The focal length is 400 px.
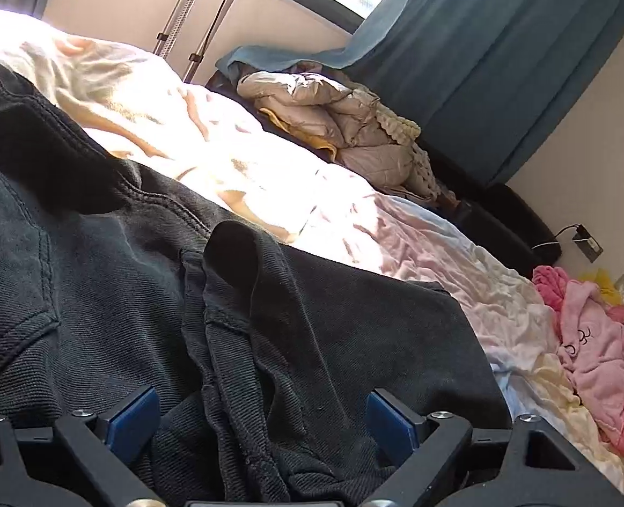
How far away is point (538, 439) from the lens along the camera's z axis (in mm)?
84

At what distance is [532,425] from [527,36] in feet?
6.874

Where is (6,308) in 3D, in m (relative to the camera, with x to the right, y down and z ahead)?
(-0.116, 0.018, 0.120)

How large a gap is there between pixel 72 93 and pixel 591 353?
1.111 m

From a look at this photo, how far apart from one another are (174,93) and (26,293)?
1.126 ft

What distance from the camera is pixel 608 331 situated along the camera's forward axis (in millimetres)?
808

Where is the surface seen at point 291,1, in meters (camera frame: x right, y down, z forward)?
(-0.050, -1.043, 1.424)

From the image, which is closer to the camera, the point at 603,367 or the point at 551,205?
the point at 603,367

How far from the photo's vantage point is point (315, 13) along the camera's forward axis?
147.7 cm

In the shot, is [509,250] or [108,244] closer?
[108,244]

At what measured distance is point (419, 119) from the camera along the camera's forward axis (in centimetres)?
175.4

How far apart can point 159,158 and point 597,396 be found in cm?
92.9

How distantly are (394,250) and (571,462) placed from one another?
0.491 metres

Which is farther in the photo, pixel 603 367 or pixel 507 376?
pixel 603 367

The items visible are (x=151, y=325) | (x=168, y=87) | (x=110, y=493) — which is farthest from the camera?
(x=168, y=87)

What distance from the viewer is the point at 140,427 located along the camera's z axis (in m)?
0.108

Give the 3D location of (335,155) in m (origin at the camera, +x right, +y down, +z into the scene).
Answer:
(0.077, -0.313, 1.263)

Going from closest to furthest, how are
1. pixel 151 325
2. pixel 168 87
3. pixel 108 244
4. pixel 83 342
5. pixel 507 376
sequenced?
pixel 83 342 → pixel 151 325 → pixel 108 244 → pixel 168 87 → pixel 507 376

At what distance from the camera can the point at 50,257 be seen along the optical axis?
6.71 inches

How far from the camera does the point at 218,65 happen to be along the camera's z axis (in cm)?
132.4

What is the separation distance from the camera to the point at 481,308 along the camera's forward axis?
649 millimetres

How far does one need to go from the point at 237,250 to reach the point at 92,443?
0.491ft

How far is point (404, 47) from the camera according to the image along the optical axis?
1526 mm
